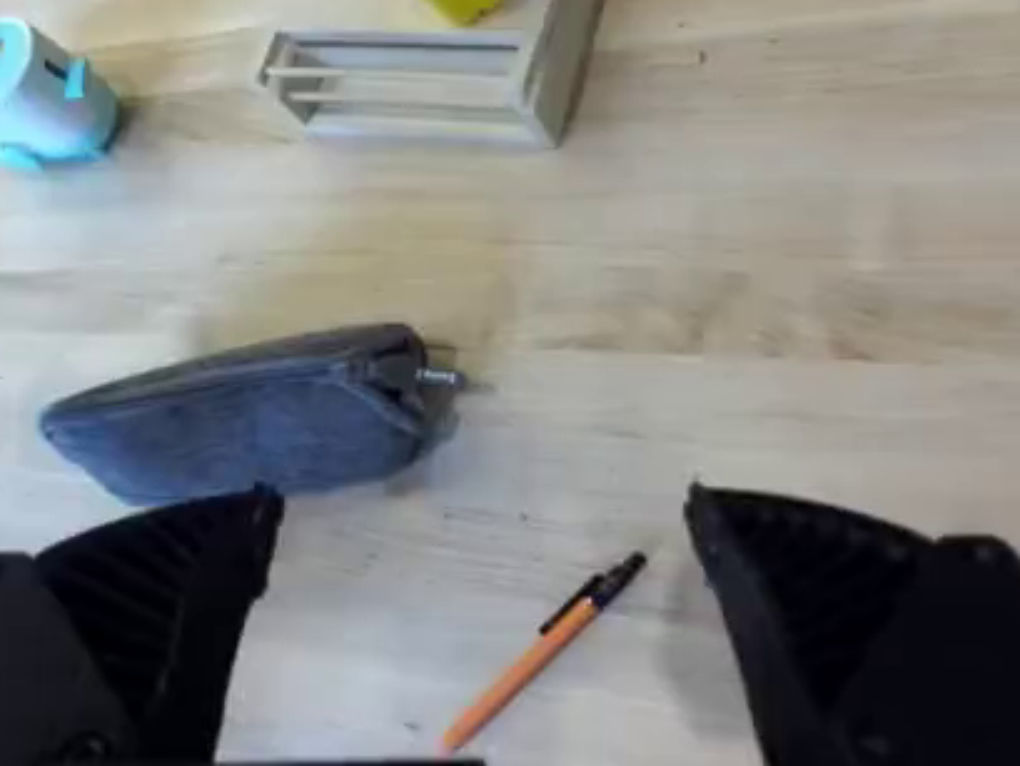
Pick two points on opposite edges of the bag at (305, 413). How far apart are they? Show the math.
Physical size: about 22.8 cm
Edges: (69, 461), (463, 382)
Apparent size = sqrt((463 - 69)^2 + (461 - 382)^2) = 402 px
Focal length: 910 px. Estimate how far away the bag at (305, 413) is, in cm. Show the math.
Depth = focal length * physical size / apparent size = 910 * 22.8 / 402 = 51.6 cm
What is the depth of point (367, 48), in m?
0.547
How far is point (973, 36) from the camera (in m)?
0.452
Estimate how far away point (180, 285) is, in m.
0.621
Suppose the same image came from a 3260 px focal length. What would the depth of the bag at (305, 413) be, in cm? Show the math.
Depth = focal length * physical size / apparent size = 3260 * 22.8 / 402 = 184.9 cm
